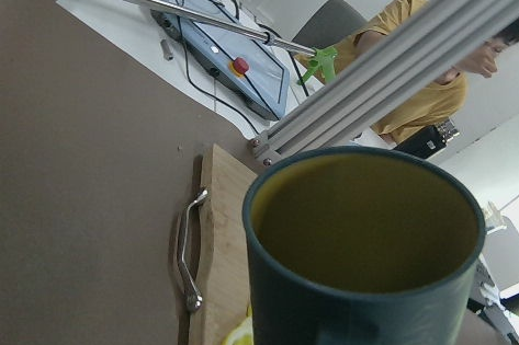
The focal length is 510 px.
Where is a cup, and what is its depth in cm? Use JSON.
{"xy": [343, 329], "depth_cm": 14.1}
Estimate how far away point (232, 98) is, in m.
0.843
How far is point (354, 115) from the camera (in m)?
0.592
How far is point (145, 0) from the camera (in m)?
0.673
